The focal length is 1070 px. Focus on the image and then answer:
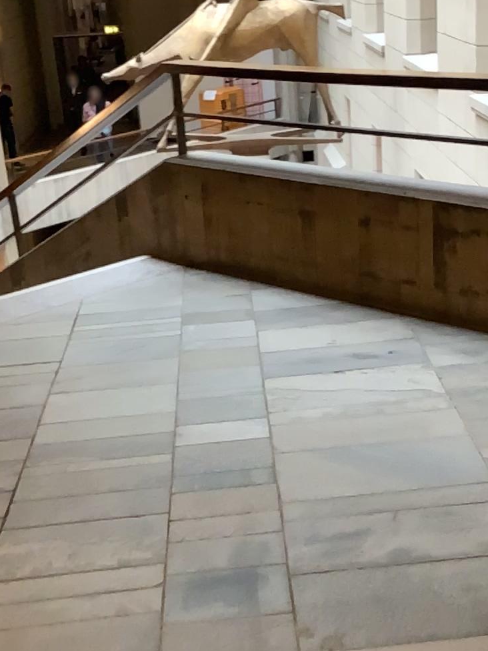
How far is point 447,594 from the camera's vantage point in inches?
95.3

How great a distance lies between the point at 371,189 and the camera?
14.0 ft

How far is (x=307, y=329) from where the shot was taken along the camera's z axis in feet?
13.7

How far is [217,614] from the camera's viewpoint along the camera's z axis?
244 centimetres

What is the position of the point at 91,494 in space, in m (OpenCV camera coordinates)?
(-0.43, 0.48, 3.04)

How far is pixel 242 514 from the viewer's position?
2861mm

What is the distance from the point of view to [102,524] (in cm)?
288

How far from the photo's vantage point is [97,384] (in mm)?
3809

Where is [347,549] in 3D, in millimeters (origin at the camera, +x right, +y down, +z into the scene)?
(256, 556, 2643)

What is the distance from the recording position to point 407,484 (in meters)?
2.92

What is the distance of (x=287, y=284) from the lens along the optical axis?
4687 millimetres
